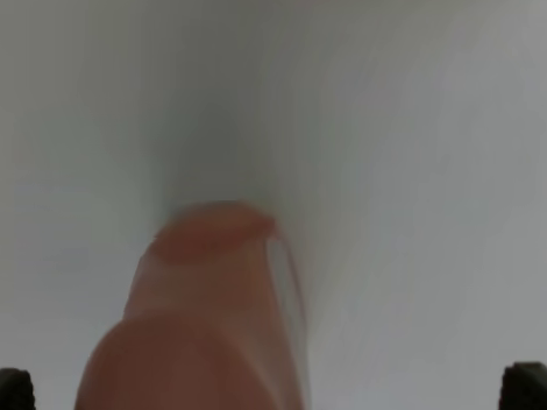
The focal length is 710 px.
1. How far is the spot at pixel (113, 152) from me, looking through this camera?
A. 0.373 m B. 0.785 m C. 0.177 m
C
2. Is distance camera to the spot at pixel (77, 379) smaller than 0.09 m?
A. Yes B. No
B
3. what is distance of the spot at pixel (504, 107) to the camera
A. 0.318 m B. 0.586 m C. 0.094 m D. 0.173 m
D
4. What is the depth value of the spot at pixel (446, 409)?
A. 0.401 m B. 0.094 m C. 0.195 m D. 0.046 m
C
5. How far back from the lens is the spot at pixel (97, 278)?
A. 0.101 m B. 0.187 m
B
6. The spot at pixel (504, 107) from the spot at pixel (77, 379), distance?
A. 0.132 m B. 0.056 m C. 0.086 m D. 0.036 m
A
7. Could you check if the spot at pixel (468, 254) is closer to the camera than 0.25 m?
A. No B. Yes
B
